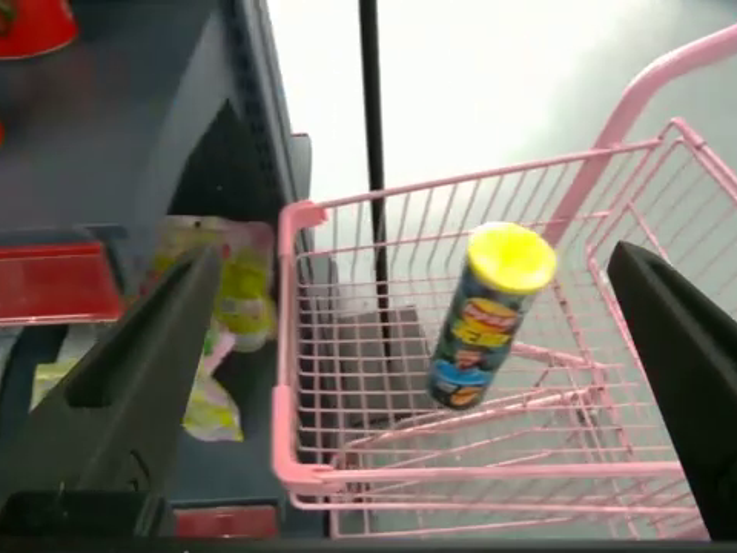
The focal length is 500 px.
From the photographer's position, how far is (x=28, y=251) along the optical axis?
0.214m

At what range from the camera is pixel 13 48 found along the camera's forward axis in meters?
0.334

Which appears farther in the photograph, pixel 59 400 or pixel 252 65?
pixel 252 65

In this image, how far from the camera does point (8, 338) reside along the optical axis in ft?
2.141

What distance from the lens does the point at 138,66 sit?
12.44 inches

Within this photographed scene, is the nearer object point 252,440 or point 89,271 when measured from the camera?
point 89,271

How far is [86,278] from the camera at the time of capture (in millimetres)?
219

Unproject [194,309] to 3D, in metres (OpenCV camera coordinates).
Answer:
(-0.037, 0.007, 0.107)

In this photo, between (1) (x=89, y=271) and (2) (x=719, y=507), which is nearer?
(2) (x=719, y=507)

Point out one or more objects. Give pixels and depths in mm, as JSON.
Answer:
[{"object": "dark chip can", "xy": [487, 315], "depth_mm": 387}, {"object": "pink cart", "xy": [286, 340], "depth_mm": 413}]

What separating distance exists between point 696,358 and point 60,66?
378 millimetres

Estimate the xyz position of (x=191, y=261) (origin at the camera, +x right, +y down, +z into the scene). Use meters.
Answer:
(-0.039, -0.003, 0.111)

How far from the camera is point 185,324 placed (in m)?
0.101

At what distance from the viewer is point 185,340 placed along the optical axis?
0.101 m

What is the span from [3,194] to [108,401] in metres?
0.203

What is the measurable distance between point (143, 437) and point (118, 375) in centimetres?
1.1

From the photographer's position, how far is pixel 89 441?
7.1cm

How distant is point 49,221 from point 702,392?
239 mm
